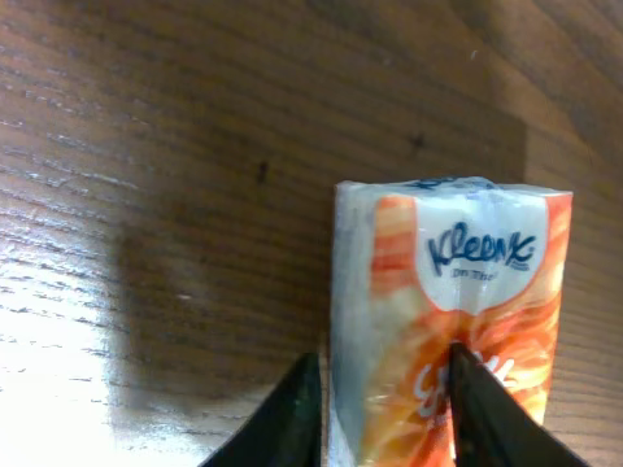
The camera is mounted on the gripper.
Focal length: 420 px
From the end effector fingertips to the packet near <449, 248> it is 4 centimetres.
